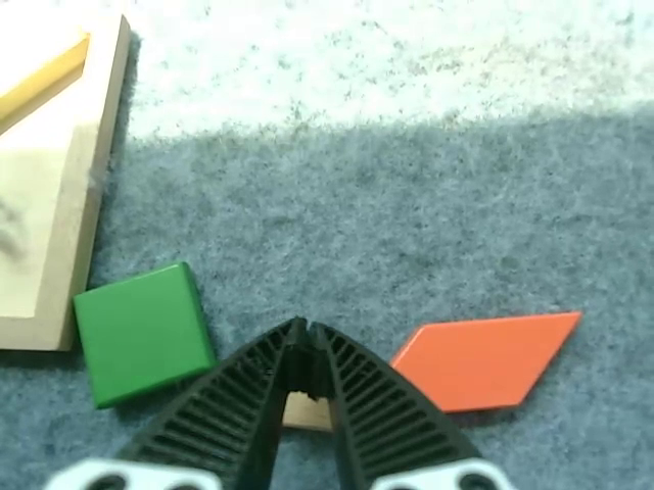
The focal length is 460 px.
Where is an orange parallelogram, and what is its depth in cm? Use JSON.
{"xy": [484, 358], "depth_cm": 13.4}
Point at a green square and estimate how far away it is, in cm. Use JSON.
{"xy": [142, 333], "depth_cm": 13.6}
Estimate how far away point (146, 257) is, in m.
0.151
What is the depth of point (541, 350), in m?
0.135
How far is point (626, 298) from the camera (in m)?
0.147
